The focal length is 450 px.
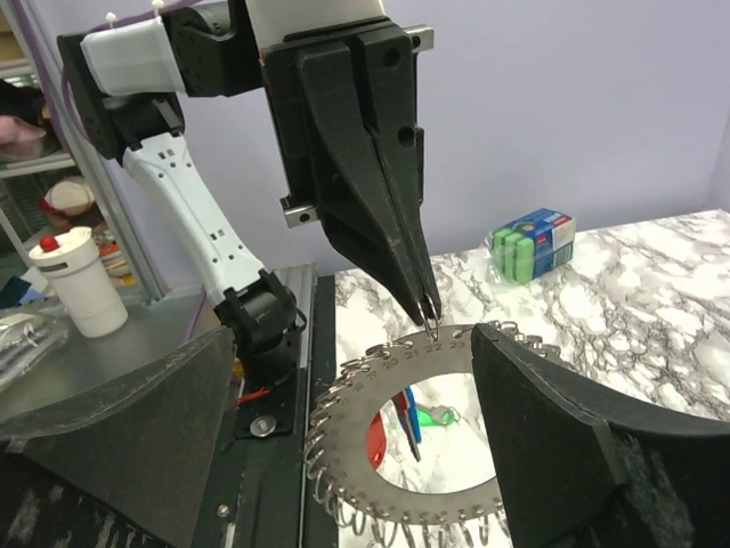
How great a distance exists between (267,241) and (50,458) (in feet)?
2.525

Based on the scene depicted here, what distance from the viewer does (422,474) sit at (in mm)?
446

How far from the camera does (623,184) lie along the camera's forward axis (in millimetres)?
807

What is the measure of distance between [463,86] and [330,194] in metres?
0.570

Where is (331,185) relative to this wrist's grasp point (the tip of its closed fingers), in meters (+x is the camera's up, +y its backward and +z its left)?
(0.064, -0.070, 0.012)

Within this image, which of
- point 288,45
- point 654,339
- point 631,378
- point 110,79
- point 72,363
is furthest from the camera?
point 72,363

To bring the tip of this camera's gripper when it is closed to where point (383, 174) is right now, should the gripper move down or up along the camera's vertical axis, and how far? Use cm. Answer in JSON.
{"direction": "up", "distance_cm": 6.4}

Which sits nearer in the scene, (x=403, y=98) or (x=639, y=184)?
(x=403, y=98)

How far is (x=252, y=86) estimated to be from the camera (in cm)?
30.0

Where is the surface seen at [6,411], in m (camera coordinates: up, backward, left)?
(-0.187, -0.613, 0.501)

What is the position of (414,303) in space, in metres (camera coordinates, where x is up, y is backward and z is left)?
(-0.012, -0.196, -0.020)

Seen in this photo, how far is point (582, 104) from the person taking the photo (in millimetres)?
728

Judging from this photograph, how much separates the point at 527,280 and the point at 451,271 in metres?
0.125

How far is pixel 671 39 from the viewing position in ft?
2.254

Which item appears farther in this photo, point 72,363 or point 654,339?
point 72,363

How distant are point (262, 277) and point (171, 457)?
0.427 metres

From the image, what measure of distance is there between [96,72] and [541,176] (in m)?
0.673

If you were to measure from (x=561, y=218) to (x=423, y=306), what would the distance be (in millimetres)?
583

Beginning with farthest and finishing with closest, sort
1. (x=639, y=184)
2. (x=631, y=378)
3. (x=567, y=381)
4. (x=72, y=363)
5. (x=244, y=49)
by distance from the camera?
(x=639, y=184) → (x=72, y=363) → (x=631, y=378) → (x=244, y=49) → (x=567, y=381)

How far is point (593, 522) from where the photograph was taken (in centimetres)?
7.0

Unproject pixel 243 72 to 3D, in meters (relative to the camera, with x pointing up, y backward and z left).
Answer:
(0.133, -0.290, 0.081)

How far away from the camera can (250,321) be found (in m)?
0.498

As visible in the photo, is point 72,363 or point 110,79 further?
point 72,363

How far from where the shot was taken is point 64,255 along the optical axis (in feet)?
2.151

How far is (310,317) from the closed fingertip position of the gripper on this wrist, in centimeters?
57.1

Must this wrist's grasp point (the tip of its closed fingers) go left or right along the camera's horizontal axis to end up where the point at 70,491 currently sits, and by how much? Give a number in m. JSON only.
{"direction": "left", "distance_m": 0.040}

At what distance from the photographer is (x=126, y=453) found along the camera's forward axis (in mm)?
83
